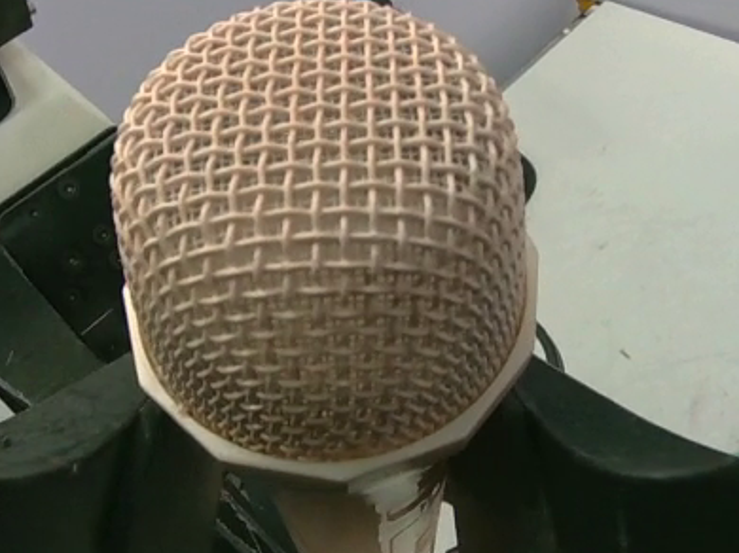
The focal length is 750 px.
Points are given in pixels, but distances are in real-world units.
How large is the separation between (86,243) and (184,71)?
0.119 meters

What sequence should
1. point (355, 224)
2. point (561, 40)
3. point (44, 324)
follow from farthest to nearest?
point (561, 40) > point (44, 324) > point (355, 224)

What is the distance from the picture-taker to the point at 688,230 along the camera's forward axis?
712 millimetres

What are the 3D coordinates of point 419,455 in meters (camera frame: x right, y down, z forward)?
(0.006, 0.021, 0.090)

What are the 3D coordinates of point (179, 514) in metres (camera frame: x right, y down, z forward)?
(-0.025, 0.031, 0.099)

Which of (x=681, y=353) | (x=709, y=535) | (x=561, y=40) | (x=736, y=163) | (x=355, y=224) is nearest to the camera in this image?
(x=709, y=535)

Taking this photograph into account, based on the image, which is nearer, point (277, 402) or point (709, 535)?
point (709, 535)

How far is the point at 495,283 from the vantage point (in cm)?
8.3

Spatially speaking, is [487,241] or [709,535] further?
[487,241]

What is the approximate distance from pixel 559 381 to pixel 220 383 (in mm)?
44

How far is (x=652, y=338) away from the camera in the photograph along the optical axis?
2.202 feet

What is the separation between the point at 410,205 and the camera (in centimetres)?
7.4

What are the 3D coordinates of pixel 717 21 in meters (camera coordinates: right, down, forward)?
(0.395, -0.289, 0.829)

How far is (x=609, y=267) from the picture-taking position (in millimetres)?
734

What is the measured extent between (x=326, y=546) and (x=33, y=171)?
12.2cm

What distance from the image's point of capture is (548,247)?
78.5 cm

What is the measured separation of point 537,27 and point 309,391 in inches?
40.74

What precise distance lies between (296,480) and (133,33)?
2.517ft

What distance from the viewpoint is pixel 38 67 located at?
184mm

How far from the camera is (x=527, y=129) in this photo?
90.1 cm

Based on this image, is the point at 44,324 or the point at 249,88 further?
the point at 44,324

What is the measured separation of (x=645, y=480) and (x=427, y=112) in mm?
42

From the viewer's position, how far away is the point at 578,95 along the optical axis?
0.889 metres
